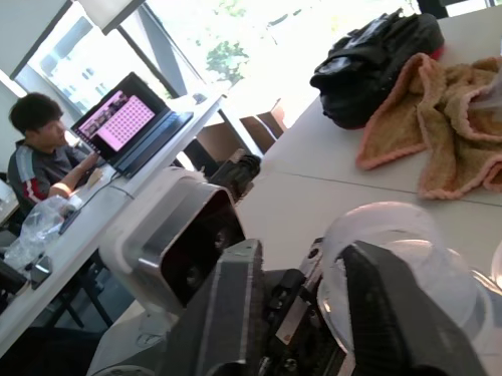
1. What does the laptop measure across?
roughly 0.33 m
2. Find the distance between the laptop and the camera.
roughly 1.57 m
